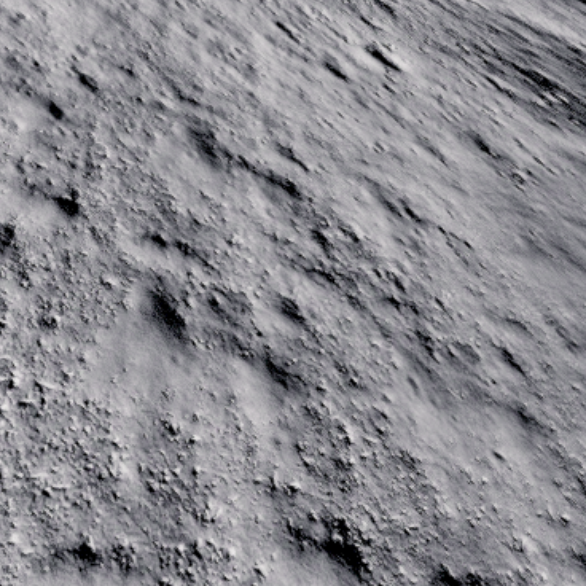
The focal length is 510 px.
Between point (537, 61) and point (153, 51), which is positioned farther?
point (537, 61)

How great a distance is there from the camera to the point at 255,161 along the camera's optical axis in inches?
393

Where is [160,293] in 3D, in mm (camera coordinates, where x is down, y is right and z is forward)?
(-36, -1855, 7237)

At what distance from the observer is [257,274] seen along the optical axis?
822 centimetres

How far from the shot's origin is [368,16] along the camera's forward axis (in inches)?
733

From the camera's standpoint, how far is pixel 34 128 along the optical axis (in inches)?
316

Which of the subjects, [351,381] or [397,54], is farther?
[397,54]

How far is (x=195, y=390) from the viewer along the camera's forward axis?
21.8 ft

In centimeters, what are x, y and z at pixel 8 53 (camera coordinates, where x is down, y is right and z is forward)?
(-434, -511, 876)

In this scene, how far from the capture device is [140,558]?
17.8 ft

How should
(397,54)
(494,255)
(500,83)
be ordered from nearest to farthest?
(494,255) → (397,54) → (500,83)

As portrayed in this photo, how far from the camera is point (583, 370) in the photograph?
988cm

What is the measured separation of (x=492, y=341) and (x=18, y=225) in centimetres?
798

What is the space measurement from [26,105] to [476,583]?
9.50m

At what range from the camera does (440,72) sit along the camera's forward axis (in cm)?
1761

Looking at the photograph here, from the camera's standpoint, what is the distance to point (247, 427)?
6655 mm

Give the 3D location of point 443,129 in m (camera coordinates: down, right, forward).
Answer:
(-4.90, 4.48, 14.54)

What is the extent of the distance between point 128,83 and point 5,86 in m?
2.27

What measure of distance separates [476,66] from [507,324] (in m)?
14.2

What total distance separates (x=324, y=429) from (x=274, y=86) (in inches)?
343

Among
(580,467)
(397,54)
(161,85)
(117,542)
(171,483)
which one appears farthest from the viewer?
(397,54)

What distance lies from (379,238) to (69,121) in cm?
604

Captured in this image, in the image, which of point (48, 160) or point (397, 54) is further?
point (397, 54)
